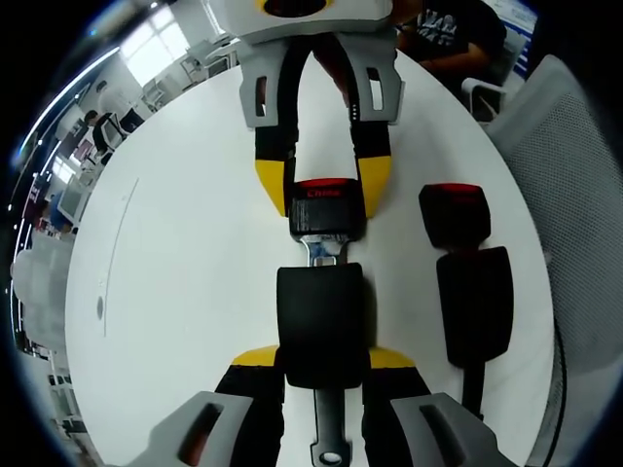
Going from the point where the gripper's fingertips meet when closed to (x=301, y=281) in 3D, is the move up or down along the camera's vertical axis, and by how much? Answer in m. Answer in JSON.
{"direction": "up", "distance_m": 0.040}

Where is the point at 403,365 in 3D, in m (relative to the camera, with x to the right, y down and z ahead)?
(0.037, 0.054, 0.077)

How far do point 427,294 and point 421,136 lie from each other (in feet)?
0.513

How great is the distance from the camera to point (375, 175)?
12.3 centimetres

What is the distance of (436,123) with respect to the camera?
179mm

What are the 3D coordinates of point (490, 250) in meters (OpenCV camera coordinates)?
(0.107, 0.002, 0.099)

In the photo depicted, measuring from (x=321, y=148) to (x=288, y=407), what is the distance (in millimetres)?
222

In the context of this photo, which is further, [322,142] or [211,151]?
[211,151]

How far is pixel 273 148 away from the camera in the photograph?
0.122m

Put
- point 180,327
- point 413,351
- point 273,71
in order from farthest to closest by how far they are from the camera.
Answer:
point 180,327 → point 413,351 → point 273,71

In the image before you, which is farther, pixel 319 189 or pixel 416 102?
pixel 416 102

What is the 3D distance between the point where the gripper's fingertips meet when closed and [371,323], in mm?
33

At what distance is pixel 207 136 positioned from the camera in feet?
0.759

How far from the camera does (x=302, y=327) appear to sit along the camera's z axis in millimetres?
103

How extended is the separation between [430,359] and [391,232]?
9.7cm

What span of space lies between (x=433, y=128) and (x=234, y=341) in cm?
28.0

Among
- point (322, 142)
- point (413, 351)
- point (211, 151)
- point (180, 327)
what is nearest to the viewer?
point (413, 351)

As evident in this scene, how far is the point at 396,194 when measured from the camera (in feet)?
0.510

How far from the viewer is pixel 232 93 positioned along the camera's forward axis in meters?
0.276

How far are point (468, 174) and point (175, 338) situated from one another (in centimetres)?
31.5

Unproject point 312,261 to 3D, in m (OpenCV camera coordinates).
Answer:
(-0.006, 0.010, 0.142)

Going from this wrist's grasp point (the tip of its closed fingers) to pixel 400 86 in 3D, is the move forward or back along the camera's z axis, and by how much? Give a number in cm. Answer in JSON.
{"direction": "back", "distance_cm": 2.8}

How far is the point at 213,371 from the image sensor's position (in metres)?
0.129

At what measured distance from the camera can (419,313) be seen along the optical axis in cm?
12.4

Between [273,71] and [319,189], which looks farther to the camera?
[319,189]

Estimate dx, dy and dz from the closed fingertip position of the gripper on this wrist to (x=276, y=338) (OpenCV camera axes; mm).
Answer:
(-34, 6, 17)

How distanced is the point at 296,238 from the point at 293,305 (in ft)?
0.177
